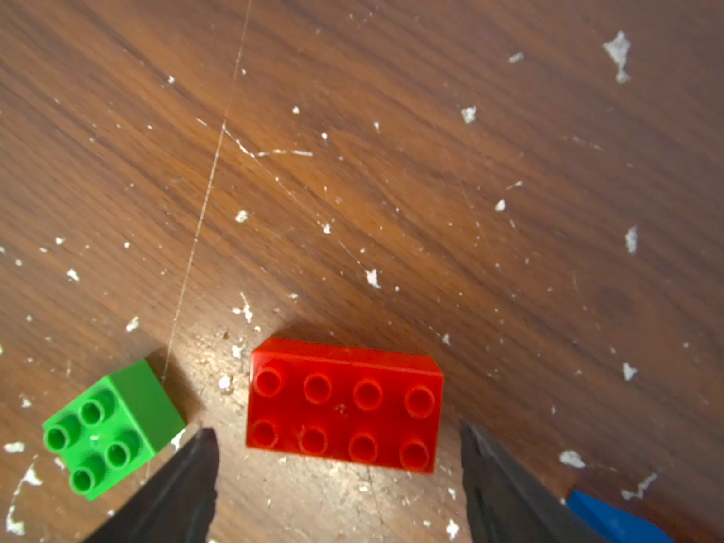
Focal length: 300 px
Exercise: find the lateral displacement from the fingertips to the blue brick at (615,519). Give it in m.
Right 0.099 meters
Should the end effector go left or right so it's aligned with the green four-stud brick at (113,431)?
Left
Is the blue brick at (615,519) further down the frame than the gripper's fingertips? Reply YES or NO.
YES
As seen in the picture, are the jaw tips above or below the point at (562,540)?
Above
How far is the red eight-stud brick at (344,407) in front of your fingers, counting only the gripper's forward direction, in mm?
Around 9 millimeters
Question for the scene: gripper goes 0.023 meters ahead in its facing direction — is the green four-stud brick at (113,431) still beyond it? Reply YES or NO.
NO
